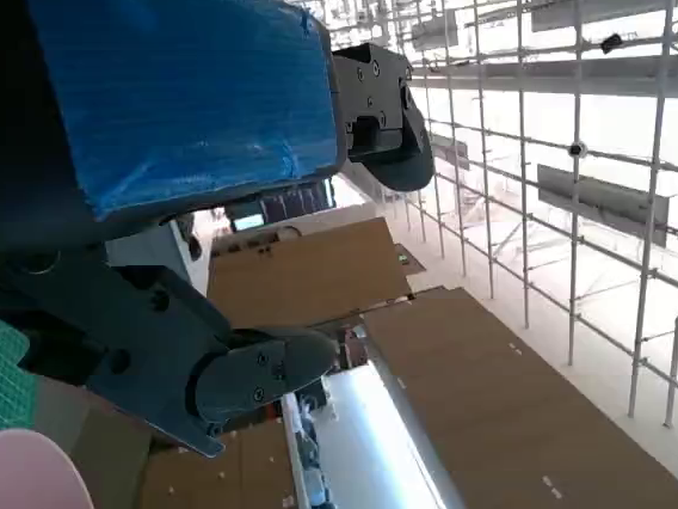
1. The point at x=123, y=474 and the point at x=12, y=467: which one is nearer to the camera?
point at x=12, y=467
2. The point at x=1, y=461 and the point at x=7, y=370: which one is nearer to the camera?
point at x=1, y=461
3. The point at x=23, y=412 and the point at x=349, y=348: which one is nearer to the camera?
point at x=23, y=412
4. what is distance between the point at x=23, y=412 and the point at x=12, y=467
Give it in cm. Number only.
21.3
